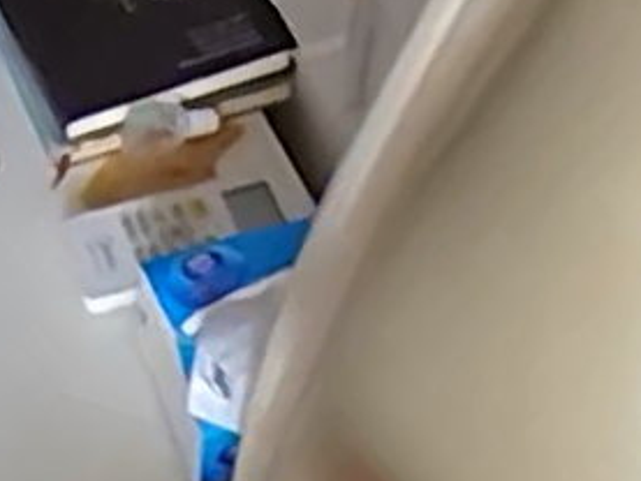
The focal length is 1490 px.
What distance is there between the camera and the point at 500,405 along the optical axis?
0.38m

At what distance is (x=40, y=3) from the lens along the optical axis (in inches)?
33.81

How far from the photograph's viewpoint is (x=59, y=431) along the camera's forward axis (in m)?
0.91

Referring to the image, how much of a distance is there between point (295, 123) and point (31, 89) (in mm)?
153

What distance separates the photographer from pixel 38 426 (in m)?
0.91

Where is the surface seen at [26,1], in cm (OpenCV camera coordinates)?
(-17.1, -14.0, 85.6)

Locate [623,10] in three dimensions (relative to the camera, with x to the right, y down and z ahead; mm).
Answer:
(67, -52, 342)

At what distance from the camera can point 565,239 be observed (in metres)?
0.36

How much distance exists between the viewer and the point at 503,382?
380mm

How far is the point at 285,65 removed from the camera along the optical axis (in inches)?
33.44

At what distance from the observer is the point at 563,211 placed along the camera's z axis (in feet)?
1.19

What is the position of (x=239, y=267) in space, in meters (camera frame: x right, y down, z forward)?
(-0.038, 0.012, 0.697)

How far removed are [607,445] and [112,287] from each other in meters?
0.44

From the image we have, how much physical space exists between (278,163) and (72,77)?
0.410 feet

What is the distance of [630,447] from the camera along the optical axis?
35.2cm

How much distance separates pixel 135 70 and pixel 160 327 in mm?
182
